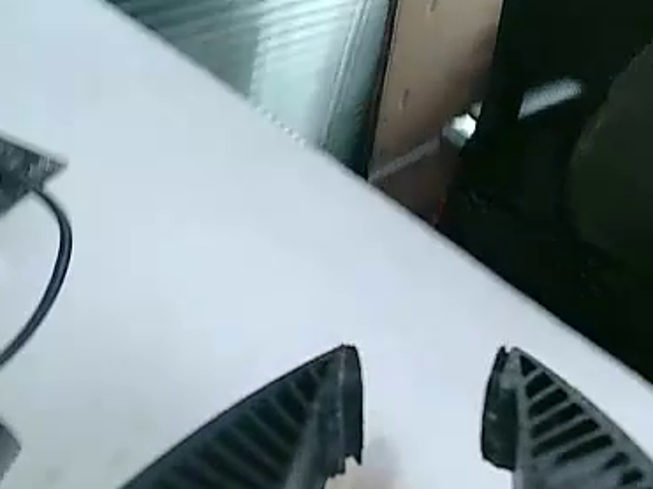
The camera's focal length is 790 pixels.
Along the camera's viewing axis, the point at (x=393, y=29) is 105.4 cm out.
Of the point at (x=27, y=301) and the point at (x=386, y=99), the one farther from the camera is the point at (x=386, y=99).
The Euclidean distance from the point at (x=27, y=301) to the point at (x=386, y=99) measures 80.1 cm.
